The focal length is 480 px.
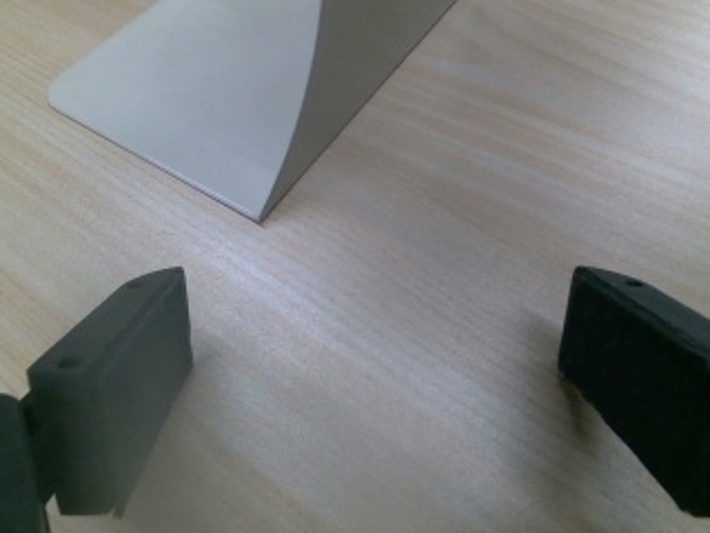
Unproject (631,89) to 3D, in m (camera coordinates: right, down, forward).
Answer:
(0.082, -0.053, 0.147)

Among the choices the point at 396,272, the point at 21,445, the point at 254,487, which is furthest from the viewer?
the point at 396,272

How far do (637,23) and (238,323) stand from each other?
16.1 cm

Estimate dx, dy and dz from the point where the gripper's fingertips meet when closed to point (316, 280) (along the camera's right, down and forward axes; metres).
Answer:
(-0.013, -0.003, 0.001)

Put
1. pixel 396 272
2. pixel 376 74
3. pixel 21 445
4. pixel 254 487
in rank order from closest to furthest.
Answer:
pixel 21 445 < pixel 254 487 < pixel 396 272 < pixel 376 74

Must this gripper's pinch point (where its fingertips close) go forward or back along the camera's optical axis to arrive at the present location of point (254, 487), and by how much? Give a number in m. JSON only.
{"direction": "back", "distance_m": 0.021}

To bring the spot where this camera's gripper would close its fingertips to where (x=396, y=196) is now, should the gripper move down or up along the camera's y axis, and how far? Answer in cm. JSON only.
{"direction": "up", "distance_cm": 2.4}

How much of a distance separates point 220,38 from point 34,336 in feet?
0.34

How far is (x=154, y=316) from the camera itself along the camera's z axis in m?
0.07

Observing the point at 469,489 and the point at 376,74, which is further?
the point at 376,74

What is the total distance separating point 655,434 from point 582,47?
129 millimetres

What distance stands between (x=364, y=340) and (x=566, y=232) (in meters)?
0.06

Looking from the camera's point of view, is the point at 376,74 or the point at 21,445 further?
the point at 376,74

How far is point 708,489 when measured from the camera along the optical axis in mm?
66

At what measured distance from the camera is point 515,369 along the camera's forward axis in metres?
0.10

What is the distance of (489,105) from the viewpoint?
0.468ft

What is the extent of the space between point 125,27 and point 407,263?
0.12 metres

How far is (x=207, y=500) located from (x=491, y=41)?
15.2cm

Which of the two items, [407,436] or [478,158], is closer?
[407,436]

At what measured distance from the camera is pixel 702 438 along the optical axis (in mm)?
65

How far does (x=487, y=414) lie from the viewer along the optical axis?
0.10 metres

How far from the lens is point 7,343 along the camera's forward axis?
0.339 feet

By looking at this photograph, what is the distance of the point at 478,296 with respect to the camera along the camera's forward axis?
0.370 feet

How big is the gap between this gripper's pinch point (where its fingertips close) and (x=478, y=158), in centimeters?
5.1

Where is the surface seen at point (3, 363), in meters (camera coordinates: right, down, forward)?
(-0.077, 0.021, 0.101)

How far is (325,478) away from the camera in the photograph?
93mm

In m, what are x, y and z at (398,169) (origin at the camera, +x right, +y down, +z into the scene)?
(0.011, -0.026, 0.130)
